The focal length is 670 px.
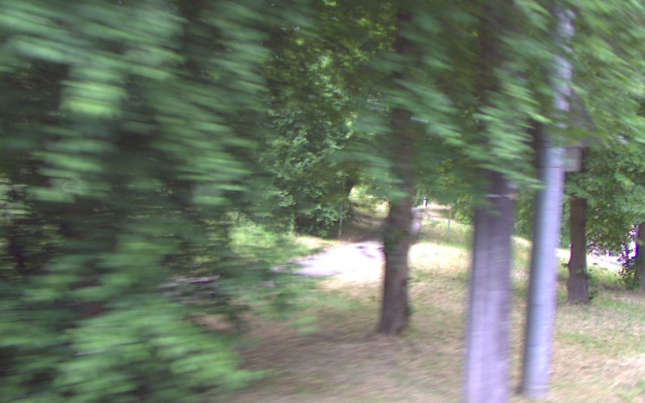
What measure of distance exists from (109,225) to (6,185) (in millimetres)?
2094

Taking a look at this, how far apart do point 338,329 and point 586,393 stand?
4112mm

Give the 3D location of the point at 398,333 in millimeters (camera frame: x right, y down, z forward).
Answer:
(1011, 1735, 9342)

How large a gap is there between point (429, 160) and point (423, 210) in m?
4.56

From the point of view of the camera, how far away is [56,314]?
16.5 ft

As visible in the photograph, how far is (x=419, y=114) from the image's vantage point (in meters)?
4.58

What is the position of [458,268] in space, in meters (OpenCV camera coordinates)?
(4.35, 2.17, 23.20)

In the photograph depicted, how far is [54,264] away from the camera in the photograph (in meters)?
4.22

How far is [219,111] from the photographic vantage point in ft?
14.1

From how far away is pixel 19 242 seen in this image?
5.80m

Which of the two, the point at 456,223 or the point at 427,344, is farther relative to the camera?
the point at 456,223

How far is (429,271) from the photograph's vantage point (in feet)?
30.3

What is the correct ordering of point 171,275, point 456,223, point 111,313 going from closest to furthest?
point 111,313 → point 171,275 → point 456,223

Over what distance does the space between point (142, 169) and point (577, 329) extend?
1081 cm

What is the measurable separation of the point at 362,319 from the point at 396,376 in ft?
14.4

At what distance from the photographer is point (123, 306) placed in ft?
14.3

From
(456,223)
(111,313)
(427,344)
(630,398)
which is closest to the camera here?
(111,313)

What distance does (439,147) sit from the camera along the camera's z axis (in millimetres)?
5302

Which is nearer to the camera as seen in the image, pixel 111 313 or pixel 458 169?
pixel 111 313

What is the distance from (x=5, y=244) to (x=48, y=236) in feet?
2.01

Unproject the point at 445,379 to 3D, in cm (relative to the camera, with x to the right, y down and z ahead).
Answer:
(129, 184, 740)

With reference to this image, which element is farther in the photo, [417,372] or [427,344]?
[427,344]

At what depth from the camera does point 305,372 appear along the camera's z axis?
7218 mm
